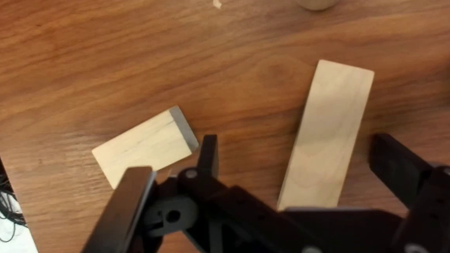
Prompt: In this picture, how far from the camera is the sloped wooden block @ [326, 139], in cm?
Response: 16.2 centimetres

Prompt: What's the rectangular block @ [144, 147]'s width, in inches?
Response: 1.2 inches

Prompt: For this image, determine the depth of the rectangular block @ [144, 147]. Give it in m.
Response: 0.175 metres

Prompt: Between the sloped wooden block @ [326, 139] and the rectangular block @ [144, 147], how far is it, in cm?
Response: 10.8 centimetres

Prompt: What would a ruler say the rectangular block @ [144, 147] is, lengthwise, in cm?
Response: 6.3 centimetres

